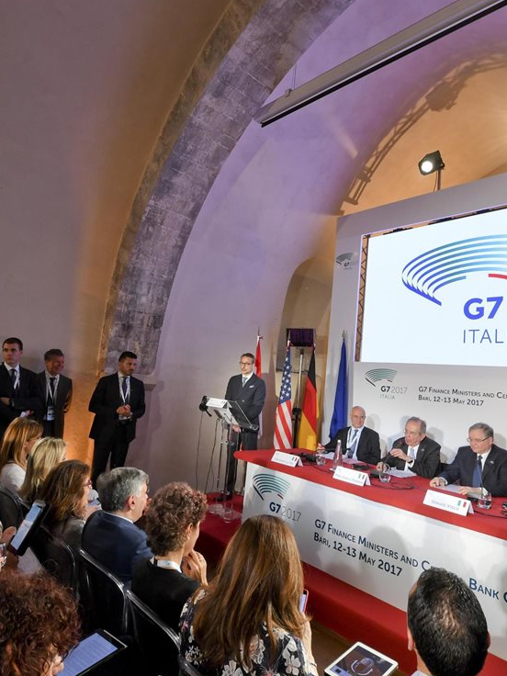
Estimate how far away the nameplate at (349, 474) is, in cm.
304.4
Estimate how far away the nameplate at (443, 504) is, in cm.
249.8
